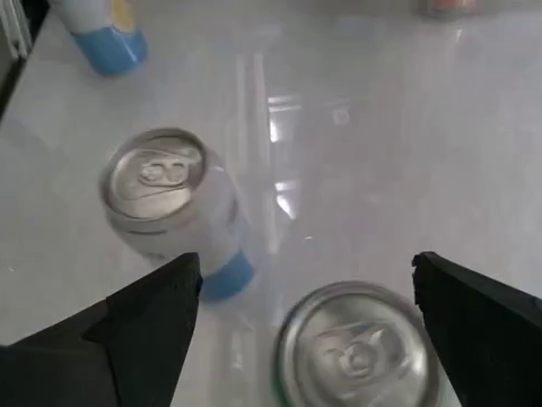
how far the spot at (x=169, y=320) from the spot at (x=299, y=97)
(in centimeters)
31.1 centimeters.
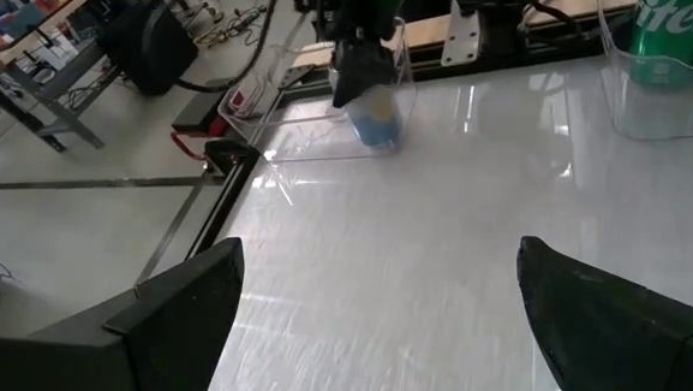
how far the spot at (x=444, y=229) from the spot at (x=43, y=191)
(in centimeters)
392.5 centimeters.
